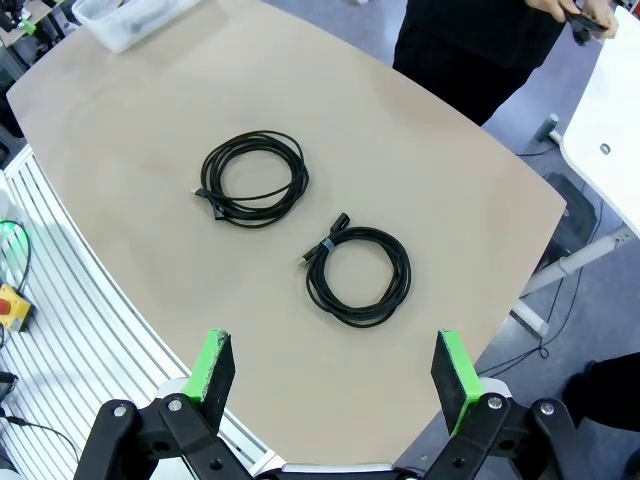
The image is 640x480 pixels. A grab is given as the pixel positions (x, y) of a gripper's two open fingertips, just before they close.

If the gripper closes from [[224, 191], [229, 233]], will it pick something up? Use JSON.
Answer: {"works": false, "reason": "slips"}

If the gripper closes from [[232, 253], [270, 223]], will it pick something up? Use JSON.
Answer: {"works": false, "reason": "misses"}

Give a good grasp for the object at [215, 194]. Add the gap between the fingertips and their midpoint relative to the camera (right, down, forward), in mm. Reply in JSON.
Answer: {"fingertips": [[250, 194], [251, 232]], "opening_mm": 60, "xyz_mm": [-101, -52, 514]}

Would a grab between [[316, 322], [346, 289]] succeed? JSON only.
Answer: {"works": true}

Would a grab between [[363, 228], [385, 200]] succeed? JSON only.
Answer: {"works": false, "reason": "finger_hits_object"}

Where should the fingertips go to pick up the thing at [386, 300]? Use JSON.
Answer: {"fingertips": [[360, 250], [374, 225]]}

